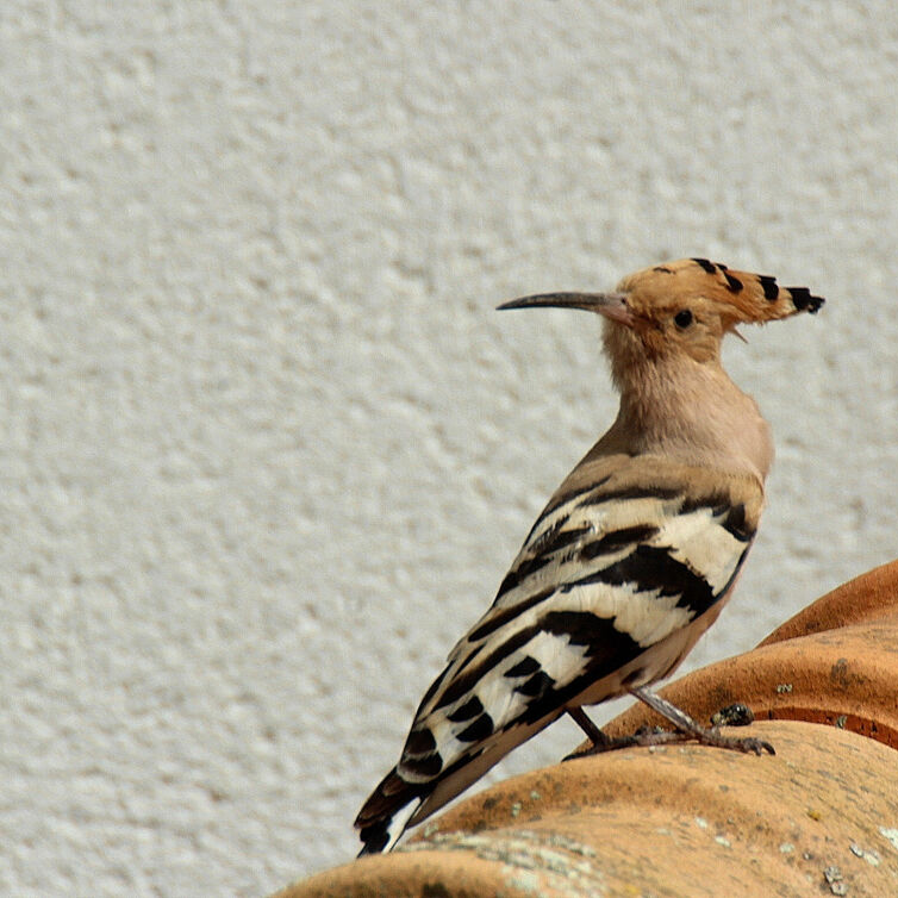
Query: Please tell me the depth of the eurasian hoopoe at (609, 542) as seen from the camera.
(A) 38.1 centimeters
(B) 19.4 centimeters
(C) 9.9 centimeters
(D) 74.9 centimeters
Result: (D) 74.9 centimeters
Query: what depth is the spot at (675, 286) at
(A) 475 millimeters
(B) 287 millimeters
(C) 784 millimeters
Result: (C) 784 millimeters
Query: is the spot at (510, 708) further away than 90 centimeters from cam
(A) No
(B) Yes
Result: (A) No
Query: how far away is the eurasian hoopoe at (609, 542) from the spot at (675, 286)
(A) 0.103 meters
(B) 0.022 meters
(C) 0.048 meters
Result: (A) 0.103 meters
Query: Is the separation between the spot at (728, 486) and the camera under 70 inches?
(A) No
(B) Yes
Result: (B) Yes
